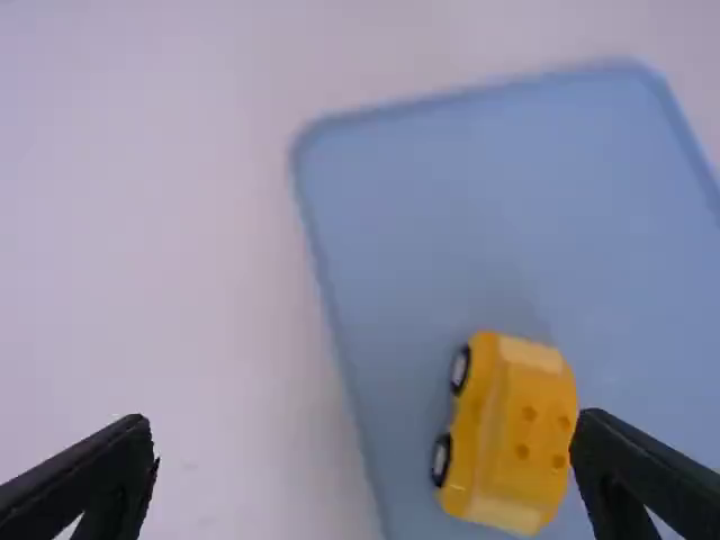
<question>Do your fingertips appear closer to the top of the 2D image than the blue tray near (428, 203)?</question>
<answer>No.</answer>
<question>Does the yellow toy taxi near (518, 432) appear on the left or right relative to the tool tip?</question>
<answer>Right.</answer>
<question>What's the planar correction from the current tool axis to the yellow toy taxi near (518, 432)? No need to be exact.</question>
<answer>Right 7 centimetres, down 7 centimetres.</answer>
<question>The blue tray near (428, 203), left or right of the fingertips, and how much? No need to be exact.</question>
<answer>Right 4 centimetres.</answer>
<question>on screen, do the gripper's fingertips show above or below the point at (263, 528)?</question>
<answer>Above.</answer>
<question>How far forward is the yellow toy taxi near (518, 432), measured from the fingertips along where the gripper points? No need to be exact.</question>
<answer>7 centimetres.</answer>
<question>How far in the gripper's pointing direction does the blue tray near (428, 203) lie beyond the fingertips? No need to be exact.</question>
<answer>20 centimetres.</answer>
